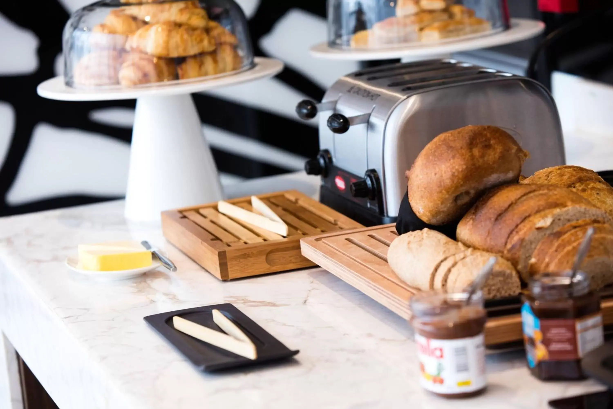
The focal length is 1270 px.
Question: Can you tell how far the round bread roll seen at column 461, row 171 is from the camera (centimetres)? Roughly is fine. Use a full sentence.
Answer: The range from the camera to the round bread roll seen at column 461, row 171 is 129 cm.

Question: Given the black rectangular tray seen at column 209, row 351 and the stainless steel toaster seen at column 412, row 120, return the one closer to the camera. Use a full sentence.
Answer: The black rectangular tray seen at column 209, row 351 and the stainless steel toaster seen at column 412, row 120 differ in depth, and the closer of them is the black rectangular tray.

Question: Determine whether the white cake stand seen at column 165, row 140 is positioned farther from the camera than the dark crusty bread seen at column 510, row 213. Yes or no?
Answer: Yes

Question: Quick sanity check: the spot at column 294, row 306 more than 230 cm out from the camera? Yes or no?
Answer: No

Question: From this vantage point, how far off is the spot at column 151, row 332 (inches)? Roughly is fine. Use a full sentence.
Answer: The z-distance from the camera to the spot at column 151, row 332 is 53 in.

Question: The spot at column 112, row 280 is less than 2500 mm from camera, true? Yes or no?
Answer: Yes

